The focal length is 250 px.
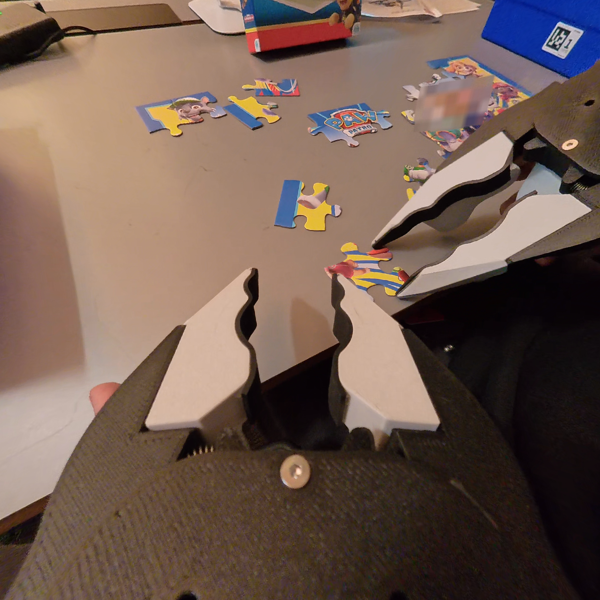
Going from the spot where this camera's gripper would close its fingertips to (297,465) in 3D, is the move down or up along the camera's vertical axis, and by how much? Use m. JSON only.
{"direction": "down", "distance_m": 0.049}

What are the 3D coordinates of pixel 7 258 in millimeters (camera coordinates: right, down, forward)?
(-215, -31, 185)

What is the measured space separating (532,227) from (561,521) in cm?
15.7

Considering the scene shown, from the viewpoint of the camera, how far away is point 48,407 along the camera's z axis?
141 mm

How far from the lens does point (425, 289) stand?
171 mm

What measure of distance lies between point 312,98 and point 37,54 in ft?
1.181

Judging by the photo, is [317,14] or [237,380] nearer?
[237,380]

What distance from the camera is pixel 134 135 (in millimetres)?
265

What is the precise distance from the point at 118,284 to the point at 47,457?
0.105 m

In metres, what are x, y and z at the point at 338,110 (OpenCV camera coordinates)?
(0.048, -0.234, 0.311)

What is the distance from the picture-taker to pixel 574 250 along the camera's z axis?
13.0 centimetres

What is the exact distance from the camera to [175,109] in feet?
0.961

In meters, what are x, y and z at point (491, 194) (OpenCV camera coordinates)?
(0.137, -0.076, 0.181)

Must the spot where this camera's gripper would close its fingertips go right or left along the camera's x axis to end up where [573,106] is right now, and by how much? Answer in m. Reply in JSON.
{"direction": "right", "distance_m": 0.146}

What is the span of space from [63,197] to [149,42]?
0.337 meters

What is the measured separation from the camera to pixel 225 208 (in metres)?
0.222

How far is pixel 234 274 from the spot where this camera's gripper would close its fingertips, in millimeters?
62

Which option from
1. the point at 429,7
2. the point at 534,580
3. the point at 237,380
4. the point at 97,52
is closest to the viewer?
the point at 534,580

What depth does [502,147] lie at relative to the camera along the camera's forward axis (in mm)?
155

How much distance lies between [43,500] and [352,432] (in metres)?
0.166

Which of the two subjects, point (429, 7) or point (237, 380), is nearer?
point (237, 380)

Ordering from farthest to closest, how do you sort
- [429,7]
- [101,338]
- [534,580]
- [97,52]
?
1. [429,7]
2. [97,52]
3. [101,338]
4. [534,580]

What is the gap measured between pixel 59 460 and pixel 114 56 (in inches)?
19.34

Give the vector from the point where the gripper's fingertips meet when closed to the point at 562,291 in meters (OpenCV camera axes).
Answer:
(0.210, 0.007, 0.049)

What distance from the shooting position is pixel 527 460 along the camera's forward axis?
156 millimetres

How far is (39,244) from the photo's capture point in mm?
193

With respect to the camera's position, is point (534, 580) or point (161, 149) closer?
point (534, 580)
